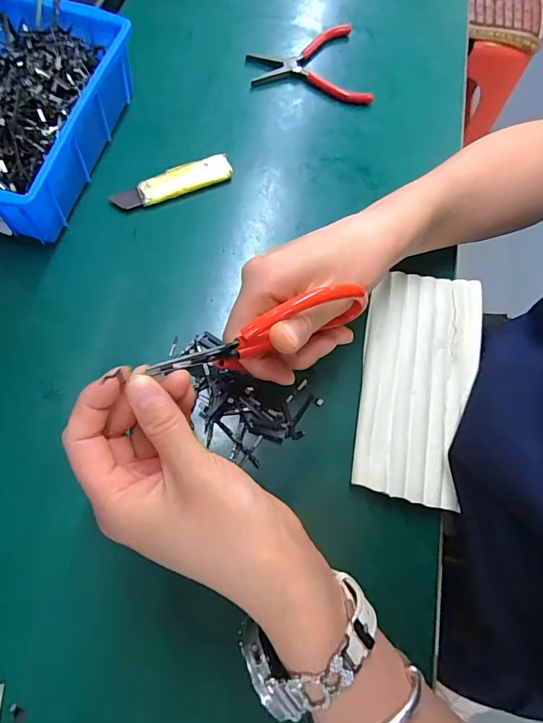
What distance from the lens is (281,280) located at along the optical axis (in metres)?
0.24

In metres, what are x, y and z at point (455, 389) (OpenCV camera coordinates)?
(0.129, 0.018, 0.329)

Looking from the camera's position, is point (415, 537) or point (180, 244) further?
point (180, 244)

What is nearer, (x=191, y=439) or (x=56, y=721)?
(x=191, y=439)

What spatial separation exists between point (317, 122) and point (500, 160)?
0.550 ft

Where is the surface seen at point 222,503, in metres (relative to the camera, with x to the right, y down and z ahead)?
(-0.022, 0.061, 0.193)

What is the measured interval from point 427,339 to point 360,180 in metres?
0.16

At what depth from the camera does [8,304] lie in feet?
1.02

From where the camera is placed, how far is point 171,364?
21.9 cm

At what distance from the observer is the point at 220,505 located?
0.19 m

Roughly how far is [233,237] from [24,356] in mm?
190

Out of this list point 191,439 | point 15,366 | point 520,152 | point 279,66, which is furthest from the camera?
point 279,66

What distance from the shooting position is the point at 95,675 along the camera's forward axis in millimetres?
257

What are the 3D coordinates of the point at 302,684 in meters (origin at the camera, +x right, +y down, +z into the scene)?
(0.012, 0.138, 0.198)

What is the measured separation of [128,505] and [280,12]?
525mm

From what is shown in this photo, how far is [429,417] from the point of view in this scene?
12.59 inches

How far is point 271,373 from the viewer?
0.844 ft

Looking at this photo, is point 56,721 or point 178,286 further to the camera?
point 178,286

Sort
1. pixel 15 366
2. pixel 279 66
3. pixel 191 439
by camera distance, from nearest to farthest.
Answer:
1. pixel 191 439
2. pixel 15 366
3. pixel 279 66

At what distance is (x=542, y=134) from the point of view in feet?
1.17

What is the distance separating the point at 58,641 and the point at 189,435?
0.17 meters

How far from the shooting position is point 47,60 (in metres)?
0.32

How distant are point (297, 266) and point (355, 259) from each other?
33 mm
